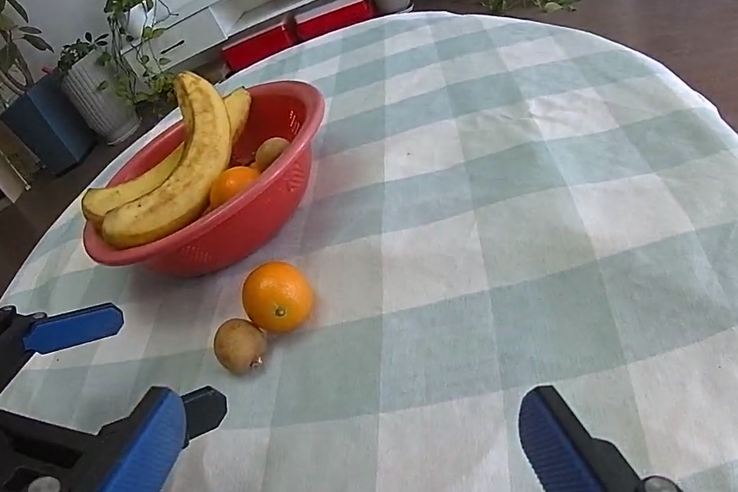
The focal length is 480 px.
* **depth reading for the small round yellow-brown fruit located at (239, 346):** 23.0 centimeters
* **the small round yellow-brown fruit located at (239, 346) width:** 2.7 centimeters
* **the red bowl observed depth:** 27.2 centimeters
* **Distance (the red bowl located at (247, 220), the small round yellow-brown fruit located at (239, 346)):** 7.8 centimeters
